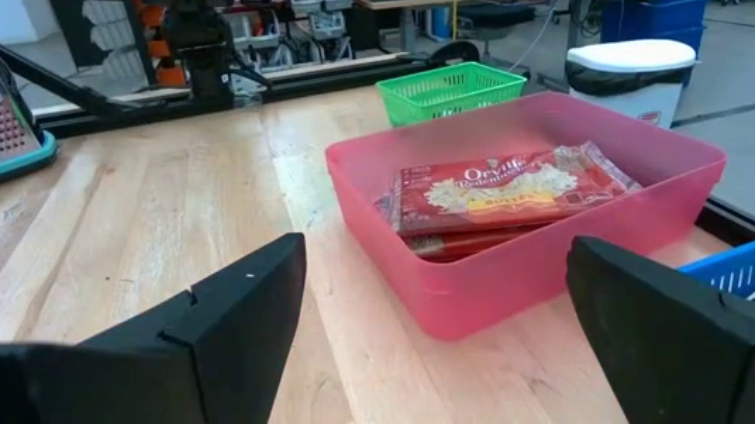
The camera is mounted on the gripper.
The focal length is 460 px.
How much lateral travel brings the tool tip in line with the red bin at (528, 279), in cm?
7.4cm to the right, more or less.
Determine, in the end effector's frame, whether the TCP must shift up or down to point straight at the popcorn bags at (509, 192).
Shift down.
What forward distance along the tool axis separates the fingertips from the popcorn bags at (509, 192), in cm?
21.8cm or so.
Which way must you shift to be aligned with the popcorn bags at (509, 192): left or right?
right
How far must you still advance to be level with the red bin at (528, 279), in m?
That'd be 0.140m.
